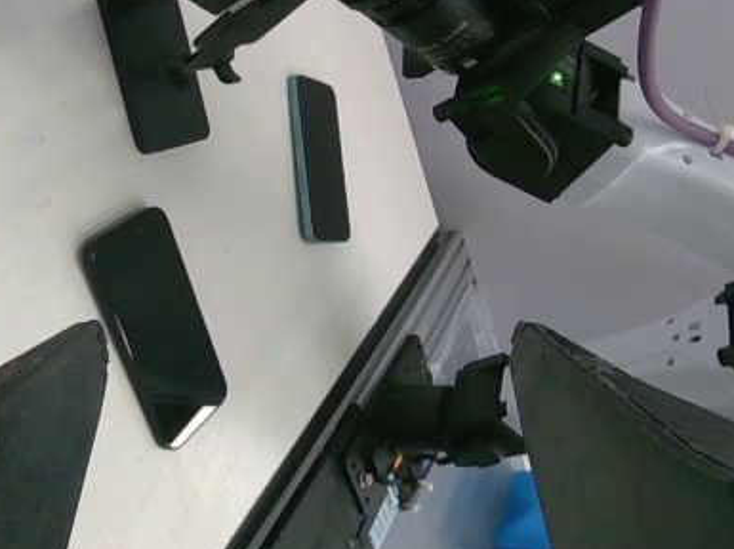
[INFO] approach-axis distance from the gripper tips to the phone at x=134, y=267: 7.8 inches
